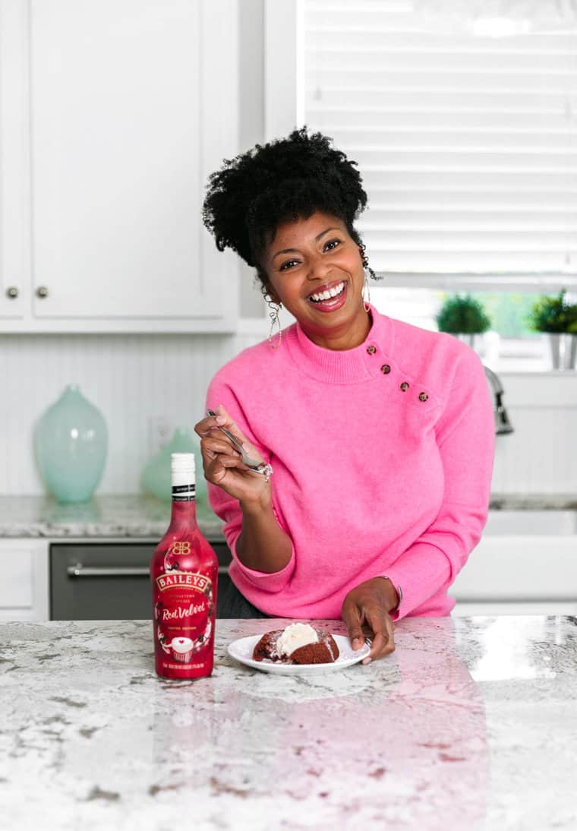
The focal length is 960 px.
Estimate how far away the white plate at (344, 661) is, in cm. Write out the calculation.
Edges: (227, 653), (370, 652)
True span ≈ 17.0 cm
Apparent span = √((370 − 227)² + (653 − 652)²) = 143 px
Depth = focal length × true span ÷ apparent span = 960 × 17.0 ÷ 143 = 114.1 cm
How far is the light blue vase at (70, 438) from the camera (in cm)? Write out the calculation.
Edges: (70, 386), (70, 504)
True span ≈ 35.1 cm
Apparent span = 504 − 386 = 118 px
Depth = focal length × true span ÷ apparent span = 960 × 35.1 ÷ 118 = 285.6 cm
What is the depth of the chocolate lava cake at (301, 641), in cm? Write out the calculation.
Edges: (255, 644), (339, 651)
True span ≈ 10.0 cm
Apparent span = √((339 − 255)² + (651 − 644)²) = 84 px
Depth = focal length × true span ÷ apparent span = 960 × 10.0 ÷ 84 = 114.3 cm
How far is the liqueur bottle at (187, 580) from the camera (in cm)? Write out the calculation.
Edges: (184, 452), (183, 679)
True span ≈ 25.3 cm
Apparent span = √((184 − 183)² + (679 − 452)²) = 227 px
Depth = focal length × true span ÷ apparent span = 960 × 25.3 ÷ 227 = 107.0 cm
